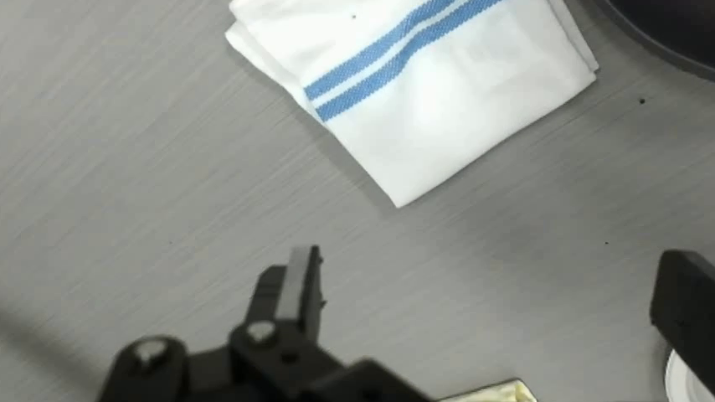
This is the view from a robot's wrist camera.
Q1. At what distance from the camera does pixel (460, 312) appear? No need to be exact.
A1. 18 inches

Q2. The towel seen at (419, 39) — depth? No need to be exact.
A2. 13 inches

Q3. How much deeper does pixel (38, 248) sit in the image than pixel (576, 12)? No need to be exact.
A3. 5 inches

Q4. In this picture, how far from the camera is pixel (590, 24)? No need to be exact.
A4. 13 inches

